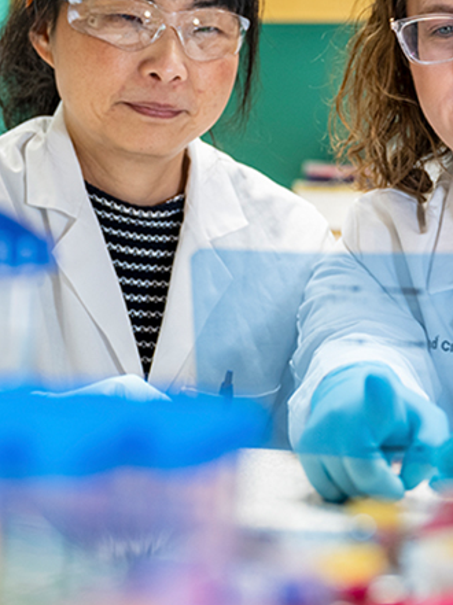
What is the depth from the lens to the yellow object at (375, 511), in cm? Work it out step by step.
Edge pixels: (346, 508), (402, 514)
Real size parallel to the image plane ≈ 3.1 cm
Size in pixels = sqrt((402 - 346)^2 + (514 - 508)^2) = 56 px
Focal length ≈ 930 px
Distance = focal length * real size / size in pixels = 930 * 3.1 / 56 = 51.5 cm
